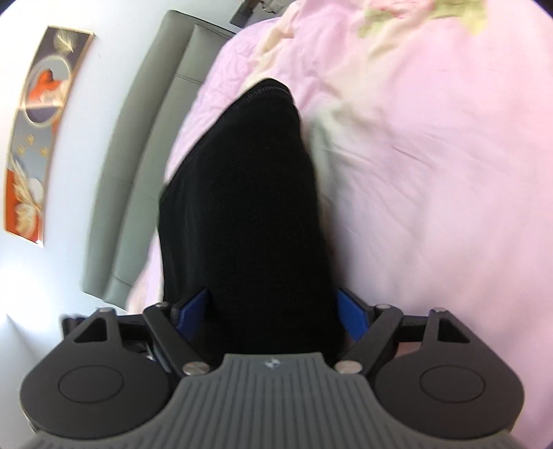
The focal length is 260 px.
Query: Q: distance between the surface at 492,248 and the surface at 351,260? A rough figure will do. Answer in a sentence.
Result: The 3D distance between the surface at 492,248 and the surface at 351,260 comes to 0.10 m.
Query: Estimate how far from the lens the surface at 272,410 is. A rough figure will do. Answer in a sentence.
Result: Along the camera's viewing axis, the surface at 272,410 is 0.04 m out.
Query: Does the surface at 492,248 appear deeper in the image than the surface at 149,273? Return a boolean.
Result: false
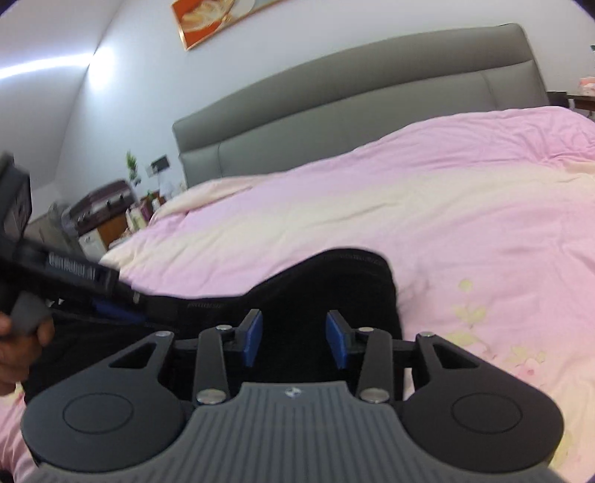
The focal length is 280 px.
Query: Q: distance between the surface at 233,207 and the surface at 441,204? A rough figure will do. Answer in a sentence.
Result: The 3D distance between the surface at 233,207 and the surface at 441,204 comes to 0.63 m.
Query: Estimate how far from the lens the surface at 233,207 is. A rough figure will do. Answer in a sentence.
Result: Along the camera's viewing axis, the surface at 233,207 is 0.86 m out.
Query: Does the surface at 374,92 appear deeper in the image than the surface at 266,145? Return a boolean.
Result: false
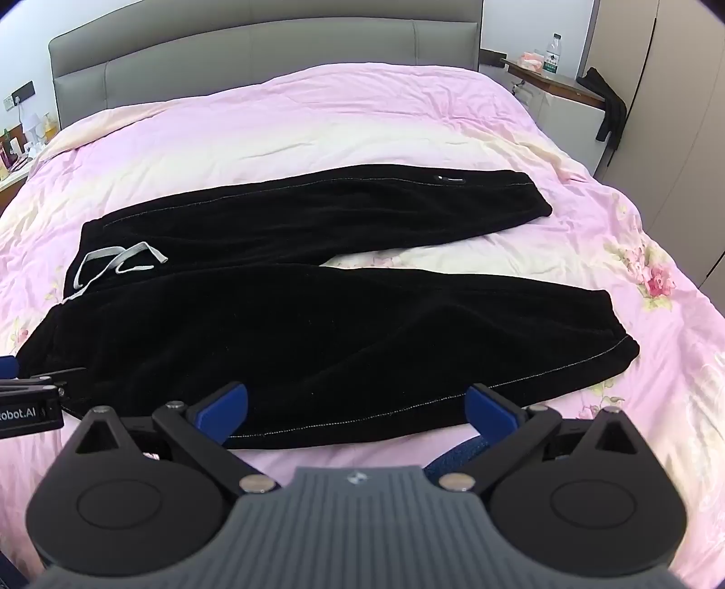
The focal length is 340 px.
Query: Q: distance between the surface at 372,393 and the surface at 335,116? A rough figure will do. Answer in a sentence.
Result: The 3D distance between the surface at 372,393 and the surface at 335,116 comes to 0.78 m.
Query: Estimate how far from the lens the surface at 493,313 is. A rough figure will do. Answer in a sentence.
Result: Along the camera's viewing axis, the surface at 493,313 is 0.42 m out.
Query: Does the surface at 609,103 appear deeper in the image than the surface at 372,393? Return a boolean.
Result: true
